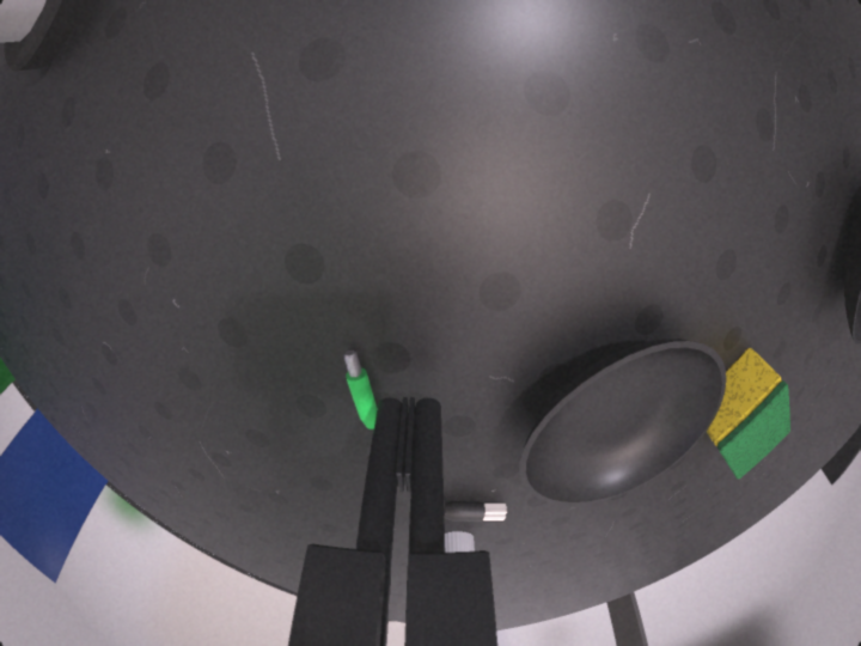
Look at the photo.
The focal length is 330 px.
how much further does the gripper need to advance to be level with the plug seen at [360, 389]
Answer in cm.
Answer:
about 0.6 cm
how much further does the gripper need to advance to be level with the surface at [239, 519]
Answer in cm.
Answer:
about 1.4 cm
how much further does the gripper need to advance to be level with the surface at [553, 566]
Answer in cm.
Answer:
about 1.4 cm
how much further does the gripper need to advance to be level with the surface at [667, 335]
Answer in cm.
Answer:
about 1.5 cm
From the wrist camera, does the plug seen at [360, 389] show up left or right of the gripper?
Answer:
left
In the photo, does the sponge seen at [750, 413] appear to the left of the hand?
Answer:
no
